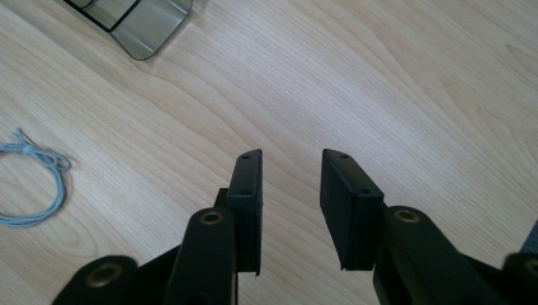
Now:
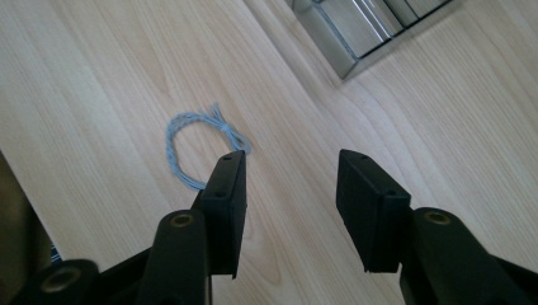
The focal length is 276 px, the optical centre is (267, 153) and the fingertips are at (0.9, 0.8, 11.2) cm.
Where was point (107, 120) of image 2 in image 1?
out of view
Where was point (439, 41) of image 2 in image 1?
out of view
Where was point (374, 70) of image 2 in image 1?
[177, 41]
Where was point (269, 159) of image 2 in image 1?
[94, 166]
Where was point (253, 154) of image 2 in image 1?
[75, 167]
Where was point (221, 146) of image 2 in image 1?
[38, 171]
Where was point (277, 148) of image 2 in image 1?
[99, 151]
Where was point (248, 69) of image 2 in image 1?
[44, 83]
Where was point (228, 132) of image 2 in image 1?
[31, 152]
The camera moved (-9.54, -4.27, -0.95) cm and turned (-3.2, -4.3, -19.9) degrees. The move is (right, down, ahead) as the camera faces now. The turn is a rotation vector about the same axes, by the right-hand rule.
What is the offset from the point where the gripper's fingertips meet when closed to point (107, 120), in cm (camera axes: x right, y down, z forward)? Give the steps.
Match in image 1: out of view, so can't triangulate
Depth ≈ 19.5 cm
Right of the camera = (x - centre x) × depth / focal length = (107 - 267) × 19.5 / 276 = -11.3 cm
Down from the camera = (y - centre y) × depth / focal length = (120 - 153) × 19.5 / 276 = -2.3 cm
Offset = (right, down, depth) - fingertips = (-11.3, -2.3, 19.5) - (0.9, 0.8, 11.2) = (-12.2, -3.1, 8.3) cm
Between the fingers? no
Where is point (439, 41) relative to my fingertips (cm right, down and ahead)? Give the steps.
Match in image 1: out of view, so can't triangulate
Depth ≈ 20.4 cm
Right of the camera = (x - centre x) × depth / focal length = (439 - 267) × 20.4 / 276 = 12.7 cm
Down from the camera = (y - centre y) × depth / focal length = (41 - 153) × 20.4 / 276 = -8.3 cm
Offset = (right, down, depth) - fingertips = (12.7, -8.3, 20.4) - (0.9, 0.8, 11.2) = (11.8, -9.1, 9.2) cm
Between the fingers? no
